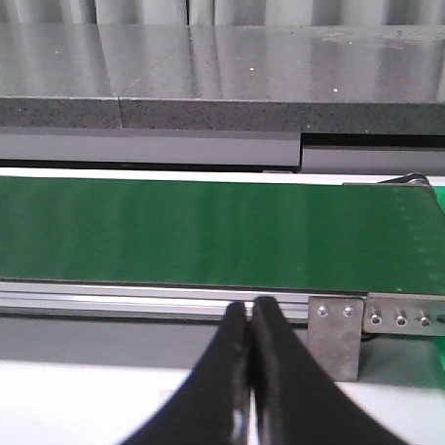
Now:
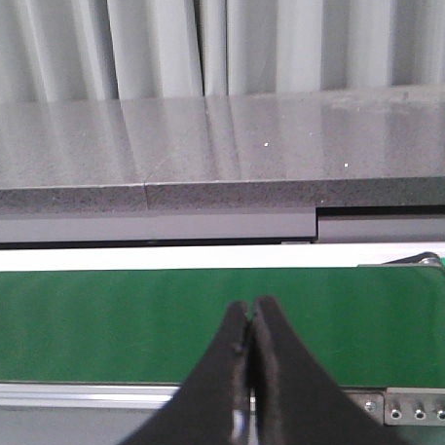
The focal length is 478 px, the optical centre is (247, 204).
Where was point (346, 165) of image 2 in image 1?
[335, 90]
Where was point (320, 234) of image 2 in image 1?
[304, 163]
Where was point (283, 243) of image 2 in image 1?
[265, 172]
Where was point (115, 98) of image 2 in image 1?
[92, 23]
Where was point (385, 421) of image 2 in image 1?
[363, 328]
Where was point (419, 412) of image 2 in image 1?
[400, 318]
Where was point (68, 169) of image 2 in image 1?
[37, 82]
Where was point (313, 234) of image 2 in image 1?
[296, 163]
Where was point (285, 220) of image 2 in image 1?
[268, 146]
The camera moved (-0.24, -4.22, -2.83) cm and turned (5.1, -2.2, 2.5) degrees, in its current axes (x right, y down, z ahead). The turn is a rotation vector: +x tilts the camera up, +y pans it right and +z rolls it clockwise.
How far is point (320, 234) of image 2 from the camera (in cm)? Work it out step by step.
In image 1: (304, 163)
Lens distortion: small
Without the rotation = (304, 163) rotated by (-5.1, 2.2, -2.5) degrees = (322, 203)
Shift in y = 203 - 234 = -31 px
Pixels from centre = 203 - 204 = -1 px
Depth = (focal length * move down - pixels from centre * move ahead) / shift = (478 * (-4.22) - (-1) * (-2.83)) / (-31) = (-2017.16 - 2.83) / (-31) = -2019.99 / (-31) = 65.2 cm
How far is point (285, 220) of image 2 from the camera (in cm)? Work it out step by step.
In image 1: (268, 146)
Lens distortion: small
Without the rotation = (268, 146) rotated by (-5.1, 2.2, -2.5) degrees = (285, 187)
Shift in y = 187 - 220 = -33 px
Pixels from centre = 187 - 204 = -17 px
Depth = (focal length * move down - pixels from centre * move ahead) / shift = (478 * (-4.22) - (-17) * (-2.83)) / (-33) = (-2017.16 - 48.11) / (-33) = -2065.27 / (-33) = 62.6 cm
